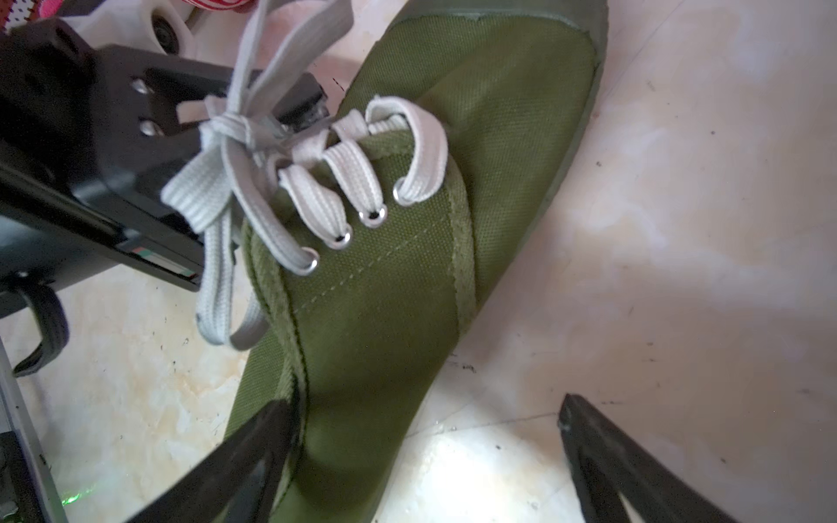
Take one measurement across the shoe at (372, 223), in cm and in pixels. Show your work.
Physical span ≈ 7.7 cm
Opposite edges: (280, 171), (491, 290)
Apparent span = √((491 - 280)² + (290 - 171)²) = 242 px
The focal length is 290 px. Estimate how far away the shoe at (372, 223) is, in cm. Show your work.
Distance from the camera = focal length · physical span / apparent span = 290 · 7.7 / 242 = 9.2 cm
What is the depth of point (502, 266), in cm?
10.5
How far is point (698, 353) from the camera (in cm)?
10.3
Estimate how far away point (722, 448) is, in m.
0.10
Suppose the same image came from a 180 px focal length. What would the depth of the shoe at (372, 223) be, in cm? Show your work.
Distance from the camera = focal length · physical span / apparent span = 180 · 7.7 / 242 = 5.7 cm
